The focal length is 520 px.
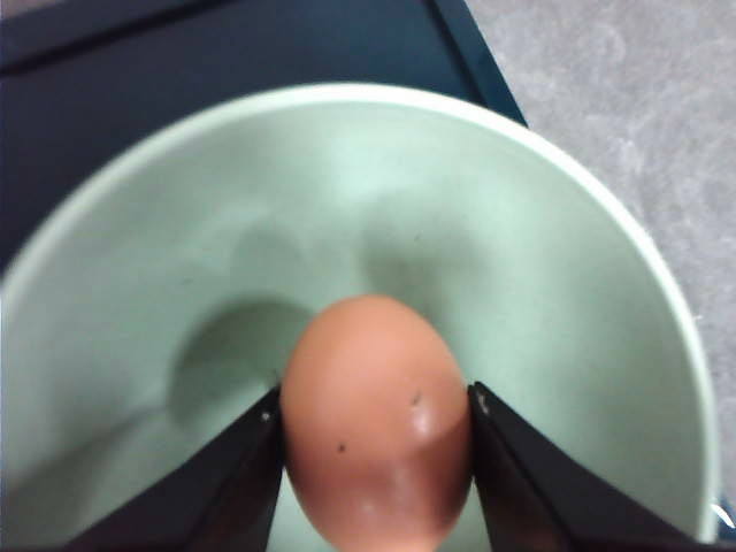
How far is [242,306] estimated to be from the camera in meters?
0.140

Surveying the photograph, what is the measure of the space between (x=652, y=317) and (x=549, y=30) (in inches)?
4.64

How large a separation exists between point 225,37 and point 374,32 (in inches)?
1.74

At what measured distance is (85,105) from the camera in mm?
140

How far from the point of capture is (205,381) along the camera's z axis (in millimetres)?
138

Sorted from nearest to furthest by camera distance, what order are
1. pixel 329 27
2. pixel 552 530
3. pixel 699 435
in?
1. pixel 552 530
2. pixel 699 435
3. pixel 329 27

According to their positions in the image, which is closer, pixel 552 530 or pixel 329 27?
pixel 552 530

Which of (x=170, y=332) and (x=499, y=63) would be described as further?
(x=499, y=63)

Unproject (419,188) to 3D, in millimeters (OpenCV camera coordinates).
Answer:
(9, -21, 123)

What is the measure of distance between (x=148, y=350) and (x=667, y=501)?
116mm

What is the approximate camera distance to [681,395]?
0.106 meters

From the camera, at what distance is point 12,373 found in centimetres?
8.5

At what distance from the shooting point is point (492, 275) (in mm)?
134

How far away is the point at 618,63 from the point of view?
18.7 cm

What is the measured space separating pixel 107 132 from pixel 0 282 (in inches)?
1.82

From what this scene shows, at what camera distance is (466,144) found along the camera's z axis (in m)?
0.107

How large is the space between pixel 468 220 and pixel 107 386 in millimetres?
89

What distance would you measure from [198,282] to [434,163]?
0.062 metres

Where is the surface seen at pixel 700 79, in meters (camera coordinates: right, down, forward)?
(0.118, -0.073, 0.195)

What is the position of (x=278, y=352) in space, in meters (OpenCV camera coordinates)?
(-0.029, 0.021, 0.144)

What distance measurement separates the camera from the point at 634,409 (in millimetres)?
113

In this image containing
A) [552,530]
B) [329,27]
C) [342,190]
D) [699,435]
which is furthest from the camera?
[329,27]

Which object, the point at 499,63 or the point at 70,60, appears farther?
the point at 499,63
